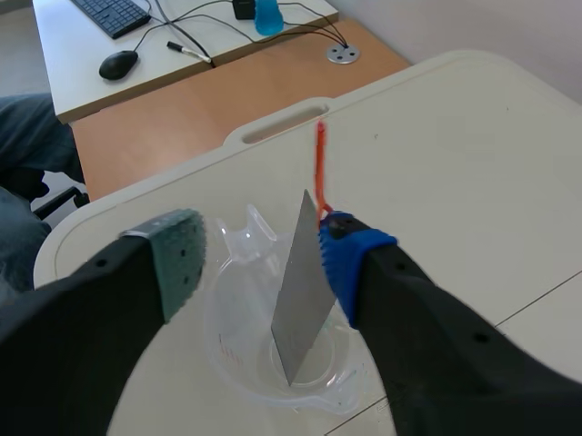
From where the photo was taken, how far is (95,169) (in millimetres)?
670

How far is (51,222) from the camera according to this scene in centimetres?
149.9

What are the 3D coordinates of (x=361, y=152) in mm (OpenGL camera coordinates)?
(64, 63, -352)

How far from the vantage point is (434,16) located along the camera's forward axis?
65.0 centimetres

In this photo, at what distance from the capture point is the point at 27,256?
875mm

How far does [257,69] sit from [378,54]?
26.9 cm

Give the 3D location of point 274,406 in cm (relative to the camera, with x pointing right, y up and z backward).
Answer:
(-1.5, -12.8, -23.7)

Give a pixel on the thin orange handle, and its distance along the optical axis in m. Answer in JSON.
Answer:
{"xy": [320, 169], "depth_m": 0.340}

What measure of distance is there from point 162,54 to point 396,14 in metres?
0.533

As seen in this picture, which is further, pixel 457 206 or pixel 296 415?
pixel 457 206

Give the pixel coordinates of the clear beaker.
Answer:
(234, 349)

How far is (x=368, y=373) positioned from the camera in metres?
0.244

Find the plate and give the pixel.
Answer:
(300, 291)

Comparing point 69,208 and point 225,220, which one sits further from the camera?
point 69,208

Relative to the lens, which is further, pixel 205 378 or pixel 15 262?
pixel 15 262

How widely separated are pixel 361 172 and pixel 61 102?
0.742 metres

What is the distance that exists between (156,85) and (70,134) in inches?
19.28

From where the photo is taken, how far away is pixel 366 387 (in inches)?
9.42

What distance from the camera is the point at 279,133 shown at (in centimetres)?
38.1

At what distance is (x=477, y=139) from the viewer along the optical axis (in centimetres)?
35.0
